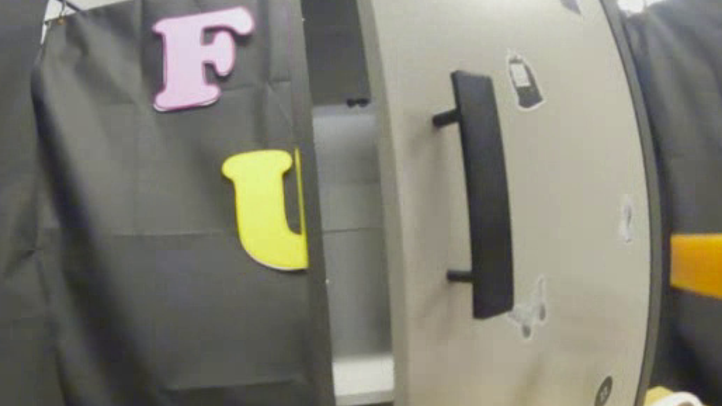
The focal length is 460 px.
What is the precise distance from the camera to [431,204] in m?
0.243

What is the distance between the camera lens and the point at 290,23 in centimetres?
40.7

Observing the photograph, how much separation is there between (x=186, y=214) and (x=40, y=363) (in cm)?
53.4

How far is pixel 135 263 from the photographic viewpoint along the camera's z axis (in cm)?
90.5

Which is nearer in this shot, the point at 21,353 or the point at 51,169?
the point at 21,353

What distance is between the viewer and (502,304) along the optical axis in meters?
0.227

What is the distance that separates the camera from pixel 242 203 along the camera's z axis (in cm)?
98.1

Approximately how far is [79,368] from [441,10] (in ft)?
3.465

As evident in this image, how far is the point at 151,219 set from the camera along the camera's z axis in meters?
0.941

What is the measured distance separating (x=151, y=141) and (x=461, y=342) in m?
0.974

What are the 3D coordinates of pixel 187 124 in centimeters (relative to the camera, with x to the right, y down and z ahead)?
(-41.9, -22.4, 102.6)

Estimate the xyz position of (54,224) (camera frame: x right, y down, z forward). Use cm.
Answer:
(-72.6, 5.1, 88.8)

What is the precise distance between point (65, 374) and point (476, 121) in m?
1.060

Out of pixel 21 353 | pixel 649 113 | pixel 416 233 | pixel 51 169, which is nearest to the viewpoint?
pixel 416 233

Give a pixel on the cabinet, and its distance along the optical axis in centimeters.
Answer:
(347, 273), 68.2 centimeters

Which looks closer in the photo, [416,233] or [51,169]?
[416,233]

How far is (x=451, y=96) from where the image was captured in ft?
0.859

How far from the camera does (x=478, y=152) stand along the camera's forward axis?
220 millimetres
